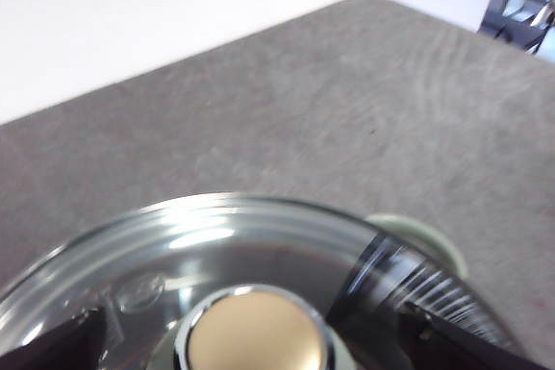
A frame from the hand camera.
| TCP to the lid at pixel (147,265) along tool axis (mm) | 90 |
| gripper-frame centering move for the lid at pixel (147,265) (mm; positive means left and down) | (53, 21) |
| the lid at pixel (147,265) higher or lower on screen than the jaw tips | higher |
